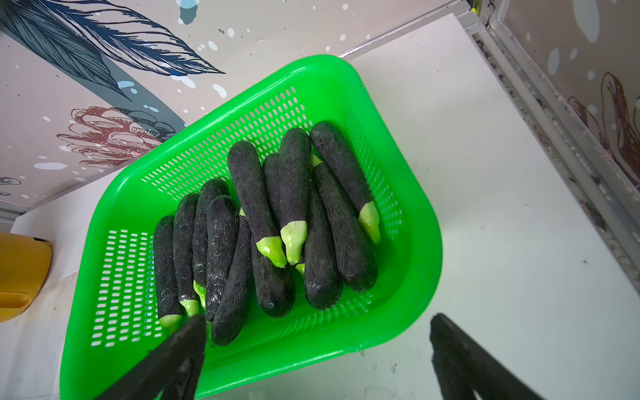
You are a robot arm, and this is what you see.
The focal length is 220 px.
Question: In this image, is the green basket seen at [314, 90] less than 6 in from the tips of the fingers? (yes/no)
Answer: no

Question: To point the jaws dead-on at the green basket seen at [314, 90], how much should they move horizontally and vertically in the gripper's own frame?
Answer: 0.3 in left, 2.9 in up

